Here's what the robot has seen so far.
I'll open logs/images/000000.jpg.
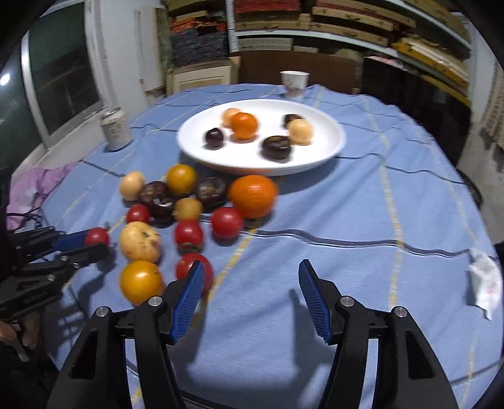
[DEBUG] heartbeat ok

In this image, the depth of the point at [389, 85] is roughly 171.2 cm.
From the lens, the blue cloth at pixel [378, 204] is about 20.0 cm away.
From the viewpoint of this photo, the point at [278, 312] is 13.2 cm away.
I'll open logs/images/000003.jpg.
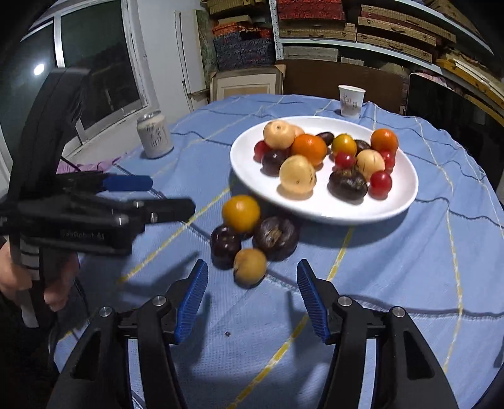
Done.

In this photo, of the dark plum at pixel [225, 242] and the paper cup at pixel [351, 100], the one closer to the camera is the dark plum.
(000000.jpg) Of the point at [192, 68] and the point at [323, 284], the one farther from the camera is the point at [192, 68].
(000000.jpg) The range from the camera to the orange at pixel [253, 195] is 17.3 cm.
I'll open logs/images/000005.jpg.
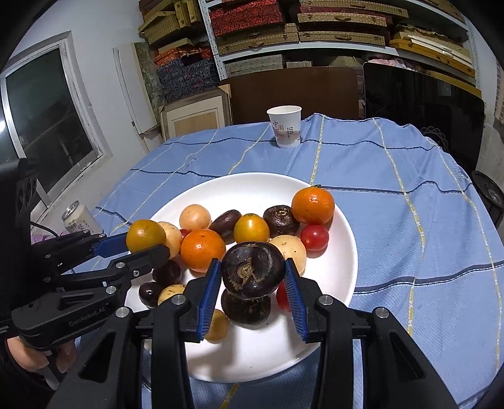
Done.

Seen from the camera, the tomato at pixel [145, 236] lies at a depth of 14.2 cm.
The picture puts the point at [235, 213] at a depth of 22.1 cm.
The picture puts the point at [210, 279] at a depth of 9.6 cm.
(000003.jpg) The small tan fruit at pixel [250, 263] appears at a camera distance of 14.6 cm.
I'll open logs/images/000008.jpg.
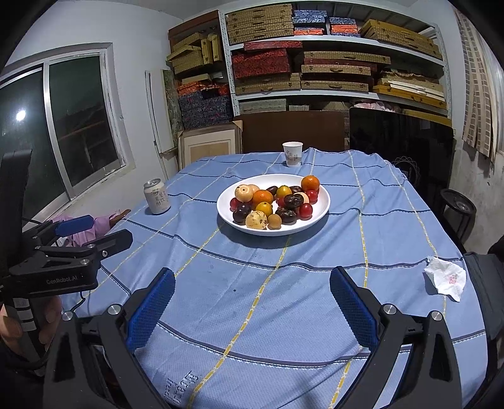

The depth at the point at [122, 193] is 127.9 cm.
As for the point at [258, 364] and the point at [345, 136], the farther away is the point at [345, 136].
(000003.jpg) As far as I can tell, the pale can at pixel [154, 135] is 32.1 cm from the camera.
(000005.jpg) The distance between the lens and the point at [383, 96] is 75.5 cm.
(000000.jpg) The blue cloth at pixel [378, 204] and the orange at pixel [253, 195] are 15.4 cm apart.
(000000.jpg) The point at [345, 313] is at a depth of 6.7 cm.
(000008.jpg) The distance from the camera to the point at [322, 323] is 21.0 cm.
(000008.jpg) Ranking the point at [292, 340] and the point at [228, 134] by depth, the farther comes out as the point at [228, 134].
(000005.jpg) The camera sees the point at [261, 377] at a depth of 9.9 cm.
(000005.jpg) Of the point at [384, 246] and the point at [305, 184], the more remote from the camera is the point at [305, 184].
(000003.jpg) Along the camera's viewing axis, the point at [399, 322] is 5.4 cm out.
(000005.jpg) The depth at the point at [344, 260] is 16.1 cm.
